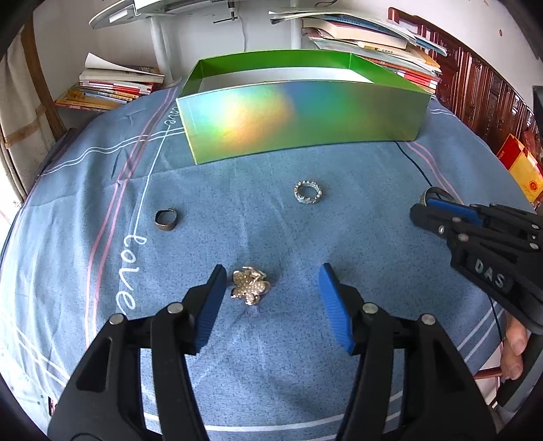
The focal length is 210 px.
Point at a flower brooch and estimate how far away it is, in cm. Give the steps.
Pixel: (250, 287)
Opposite edges: (231, 277), (265, 293)
Size in pixels = √((265 − 231)² + (293 − 277)²) = 38 px
Physical size ≈ 2.3 cm
Depth = focal length × physical size ÷ size in pixels = 210 × 2.3 ÷ 38 = 12.7 cm
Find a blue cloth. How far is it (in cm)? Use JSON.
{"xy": [339, 237], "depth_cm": 14.2}
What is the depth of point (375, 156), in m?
0.20
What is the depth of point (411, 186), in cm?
17.1
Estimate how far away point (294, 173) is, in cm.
18.2
